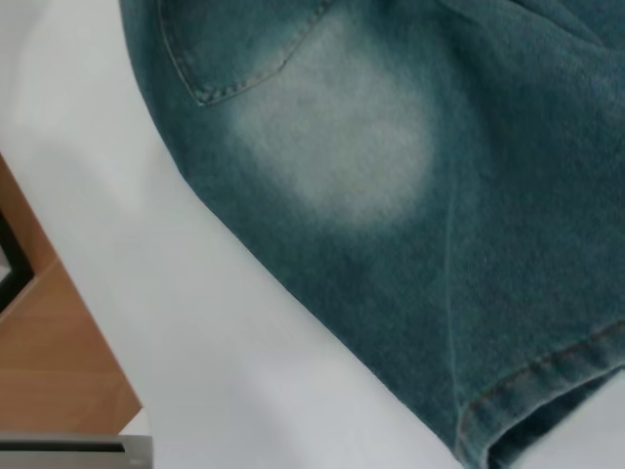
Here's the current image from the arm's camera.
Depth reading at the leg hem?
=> 23.8 cm
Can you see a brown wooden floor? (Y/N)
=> Y
